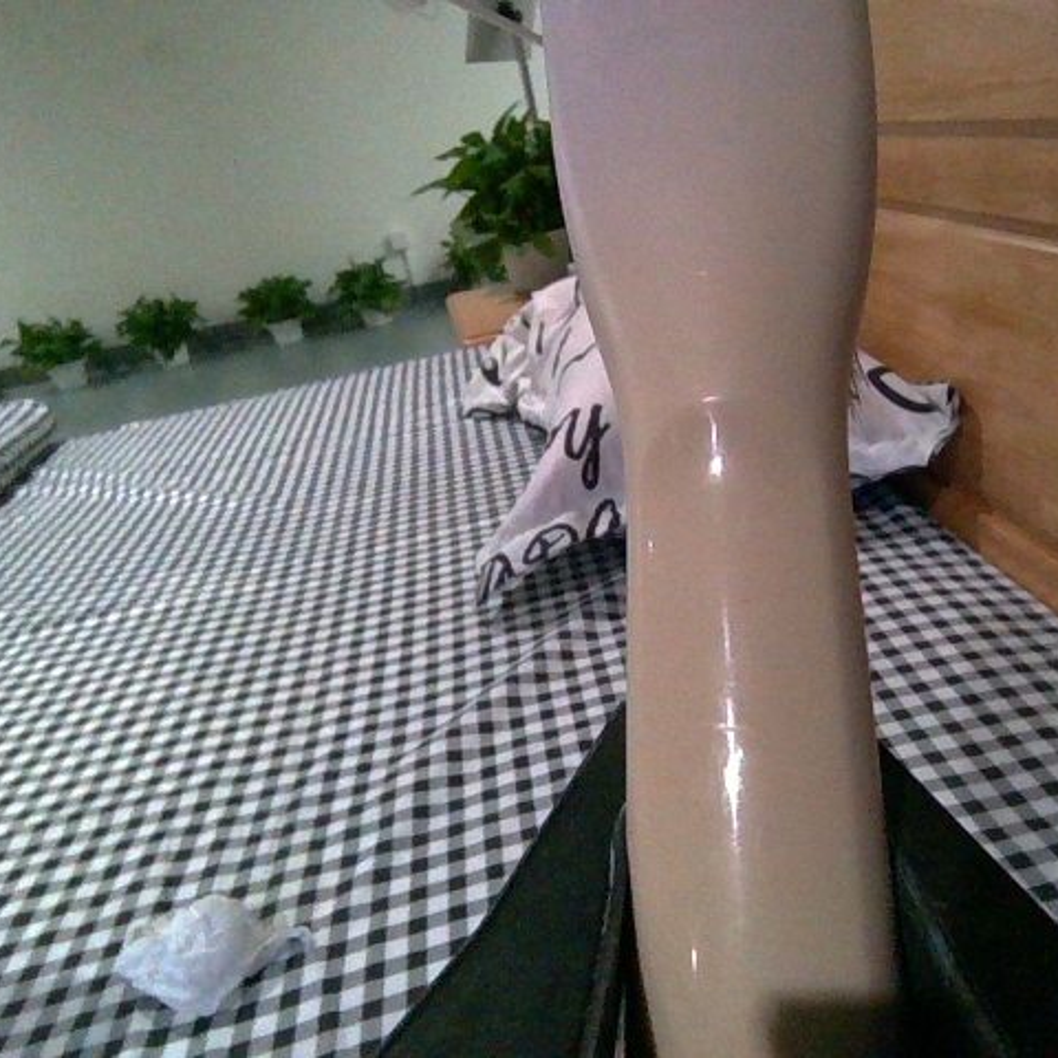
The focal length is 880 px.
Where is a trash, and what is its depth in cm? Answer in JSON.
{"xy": [201, 955], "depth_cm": 43.4}
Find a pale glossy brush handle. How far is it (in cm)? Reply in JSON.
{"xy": [724, 441], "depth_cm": 8.8}
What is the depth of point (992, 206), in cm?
59.4
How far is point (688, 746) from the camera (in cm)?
7.6
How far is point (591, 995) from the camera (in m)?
0.063
